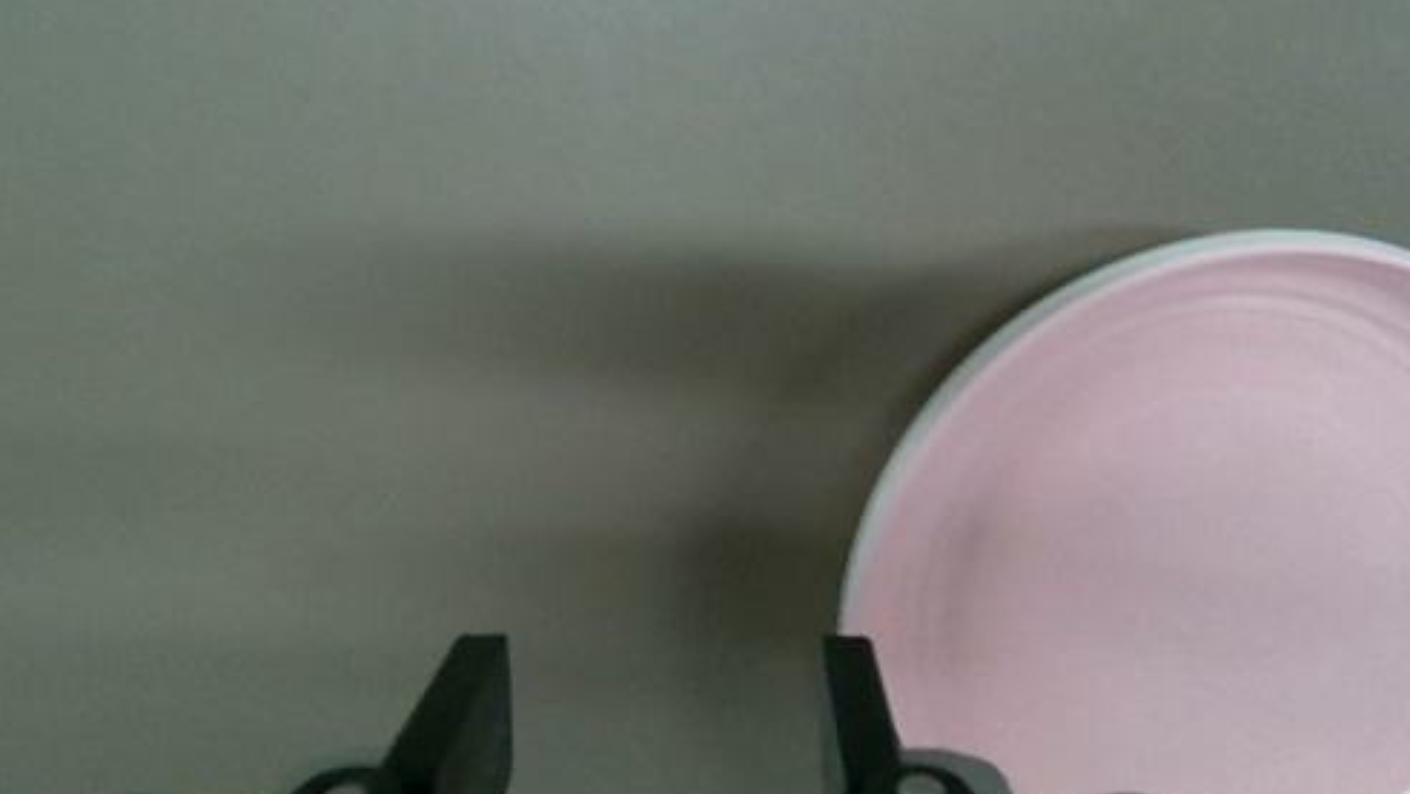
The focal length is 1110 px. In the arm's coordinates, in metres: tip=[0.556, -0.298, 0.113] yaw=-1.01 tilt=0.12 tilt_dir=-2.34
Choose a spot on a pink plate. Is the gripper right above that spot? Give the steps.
Pink plate: pixel (1259, 543)
Where the gripper would land: (676, 437)
Error right in the image ≈ 0.146 m
Error up in the image ≈ -0.030 m
Image right, in the arm's axes = (cos(yaw), sin(yaw)) = (cos(-1.01), sin(-1.01)) = (0.532, -0.847)
Image up, in the arm's axes = (-sin(yaw), cos(yaw)) = (0.847, 0.532)
Move = error right × image right + error up × image up = 0.146 × (0.532, -0.847) + (-0.030) × (0.847, 0.532) = (0.052, -0.140) m
Goal = tip + move = (0.556, -0.298) + (0.052, -0.140) = (0.608, -0.438) m
Distance to move = √(0.052² + (-0.140)²) = 0.149 m
Lined up (within 0.02 m)? 0.149 ≥ 0.02, so no
